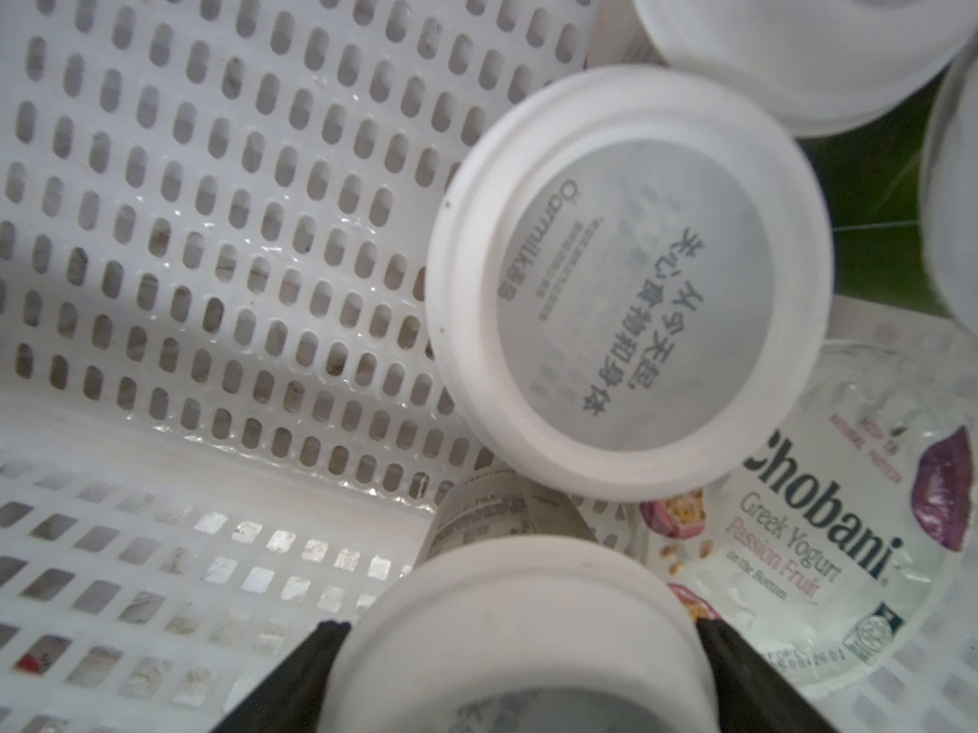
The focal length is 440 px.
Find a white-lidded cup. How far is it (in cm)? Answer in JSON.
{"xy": [629, 263], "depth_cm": 7.8}
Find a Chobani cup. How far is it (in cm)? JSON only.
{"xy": [813, 550], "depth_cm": 11.6}
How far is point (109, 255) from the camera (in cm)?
13.1
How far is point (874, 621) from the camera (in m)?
0.12
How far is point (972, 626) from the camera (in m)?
0.12
